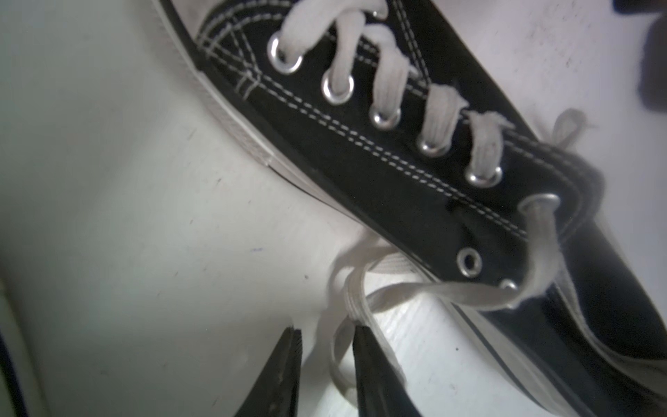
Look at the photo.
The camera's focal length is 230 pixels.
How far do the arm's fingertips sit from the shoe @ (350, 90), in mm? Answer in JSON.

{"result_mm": 87}

